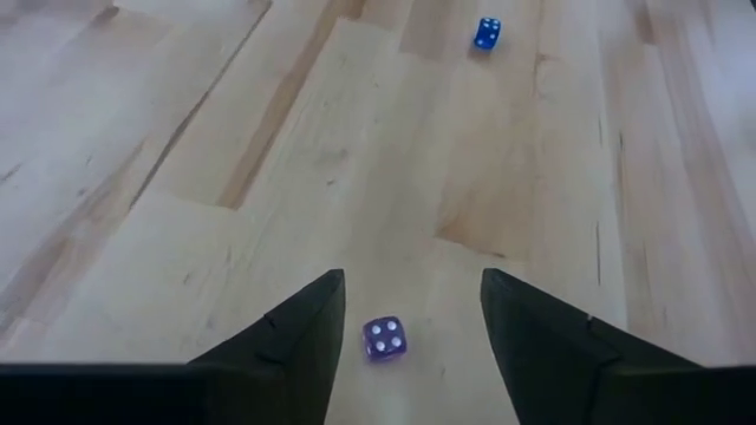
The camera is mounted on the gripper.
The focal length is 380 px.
[request] Sorting by position in the frame with the lowest in the image listed first, which of the small blue die at [489, 27] or the small purple die at [384, 337] comes first?
[reply] the small purple die
[request] If the only one of the small purple die at [384, 337] and the small blue die at [489, 27] left unmoved is the one nearest the lens, is the small purple die at [384, 337] left unmoved?
[reply] yes
